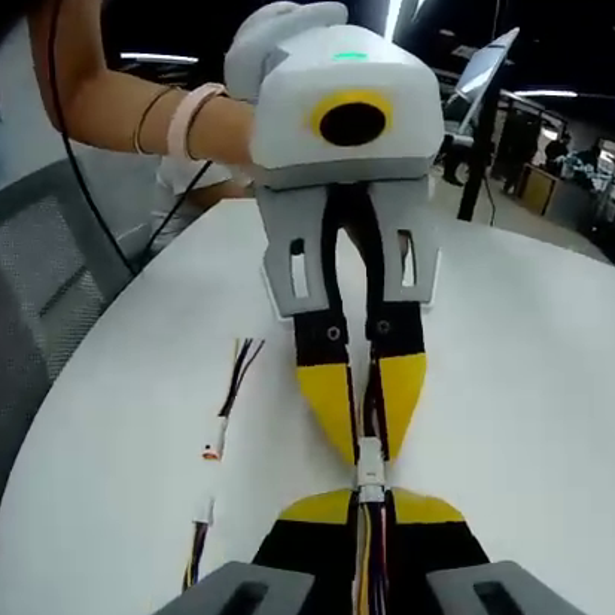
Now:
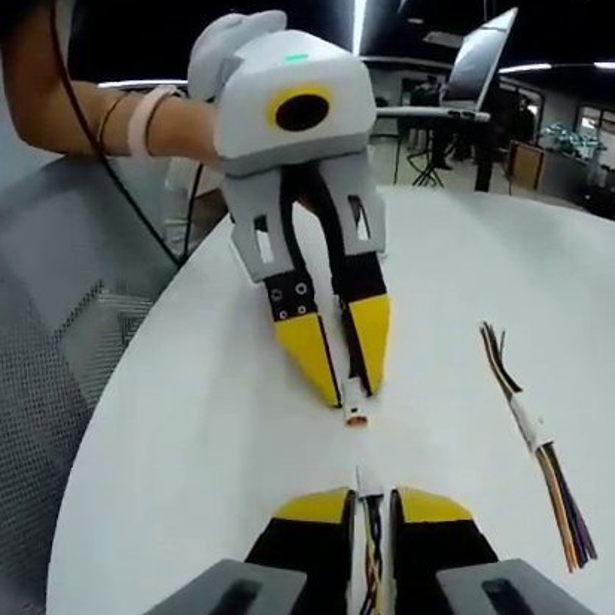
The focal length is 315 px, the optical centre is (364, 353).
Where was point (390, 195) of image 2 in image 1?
hidden
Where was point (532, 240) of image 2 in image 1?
[485, 279]
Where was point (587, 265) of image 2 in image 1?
[541, 312]
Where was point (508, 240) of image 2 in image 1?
[456, 277]
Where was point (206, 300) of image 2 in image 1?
[141, 314]
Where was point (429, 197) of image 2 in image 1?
hidden
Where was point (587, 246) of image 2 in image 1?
[552, 289]
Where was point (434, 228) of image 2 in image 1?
hidden
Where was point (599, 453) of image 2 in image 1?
hidden
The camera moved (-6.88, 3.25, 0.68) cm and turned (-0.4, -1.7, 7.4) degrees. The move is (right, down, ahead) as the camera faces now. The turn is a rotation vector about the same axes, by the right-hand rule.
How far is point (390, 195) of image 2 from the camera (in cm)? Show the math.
Same point in image 1: hidden, so can't triangulate
Depth ≈ 43.3 cm
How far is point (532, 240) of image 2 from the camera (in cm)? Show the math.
Same point in image 1: (485, 279)
Lens distortion: too large to triangulate
Depth ≈ 33.8 cm
